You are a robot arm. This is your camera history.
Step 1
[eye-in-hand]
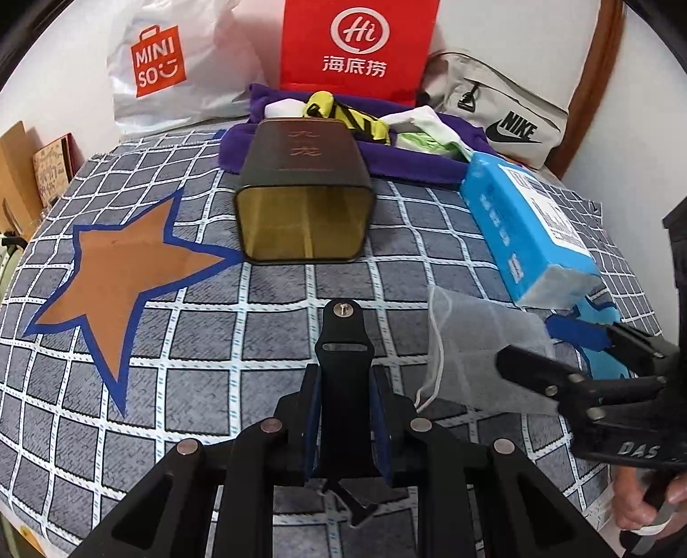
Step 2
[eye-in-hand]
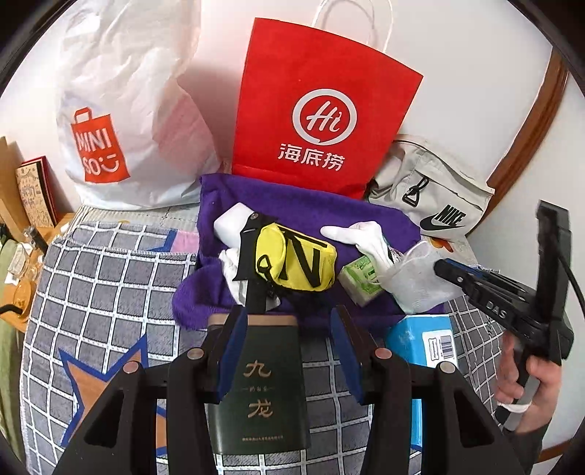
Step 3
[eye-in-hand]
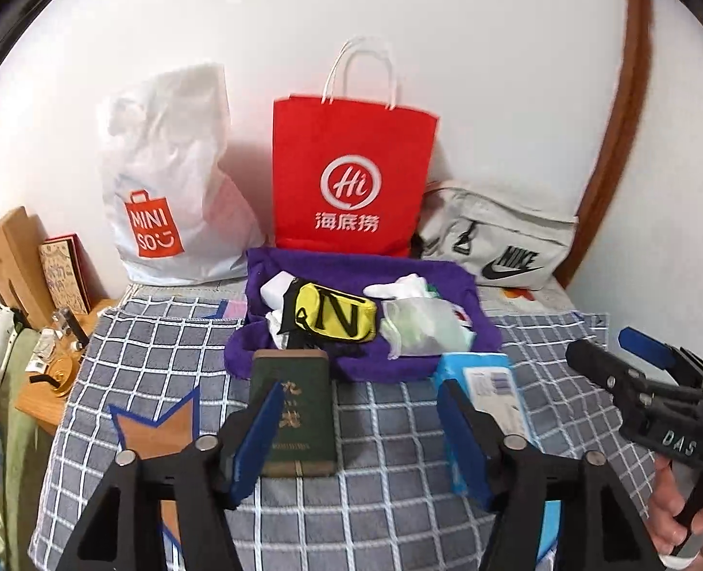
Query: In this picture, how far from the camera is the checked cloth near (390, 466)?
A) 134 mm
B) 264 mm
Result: B)
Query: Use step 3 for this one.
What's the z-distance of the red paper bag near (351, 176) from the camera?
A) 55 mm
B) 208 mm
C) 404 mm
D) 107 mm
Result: C)
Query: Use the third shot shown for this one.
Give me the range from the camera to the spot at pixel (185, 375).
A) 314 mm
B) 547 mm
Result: A)
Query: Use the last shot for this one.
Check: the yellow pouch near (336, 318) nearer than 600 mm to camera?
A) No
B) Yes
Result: B)
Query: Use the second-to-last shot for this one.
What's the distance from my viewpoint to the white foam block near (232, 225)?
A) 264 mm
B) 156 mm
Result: A)
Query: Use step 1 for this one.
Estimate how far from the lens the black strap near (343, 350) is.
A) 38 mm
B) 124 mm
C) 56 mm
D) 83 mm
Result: B)
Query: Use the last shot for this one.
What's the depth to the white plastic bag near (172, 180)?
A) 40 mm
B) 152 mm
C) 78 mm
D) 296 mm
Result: D)
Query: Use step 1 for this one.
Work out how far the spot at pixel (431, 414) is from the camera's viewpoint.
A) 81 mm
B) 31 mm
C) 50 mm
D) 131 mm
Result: D)
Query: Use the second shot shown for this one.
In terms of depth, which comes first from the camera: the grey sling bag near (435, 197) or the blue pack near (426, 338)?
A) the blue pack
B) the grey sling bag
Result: A)
